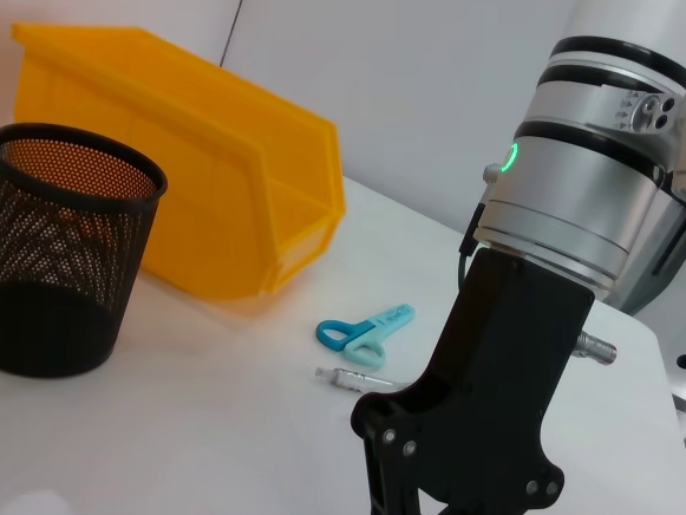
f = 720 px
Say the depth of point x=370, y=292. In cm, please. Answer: 60 centimeters
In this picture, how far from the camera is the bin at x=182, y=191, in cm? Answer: 45 centimeters
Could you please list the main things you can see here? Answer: Mesh cup, orange bin, scissors, pen-like object, robot arm, white table
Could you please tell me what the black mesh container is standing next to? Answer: The orange plastic bin
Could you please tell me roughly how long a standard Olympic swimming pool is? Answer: A standard Olympic swimming pool is 50 metres long.
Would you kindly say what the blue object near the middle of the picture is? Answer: It is a pair of scissors with blue handles.
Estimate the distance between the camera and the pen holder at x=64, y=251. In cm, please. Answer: 33 centimeters
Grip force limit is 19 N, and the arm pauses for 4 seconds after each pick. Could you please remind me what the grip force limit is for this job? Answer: The grip force limit is 19 N.
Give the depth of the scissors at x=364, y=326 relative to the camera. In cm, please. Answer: 52 centimeters
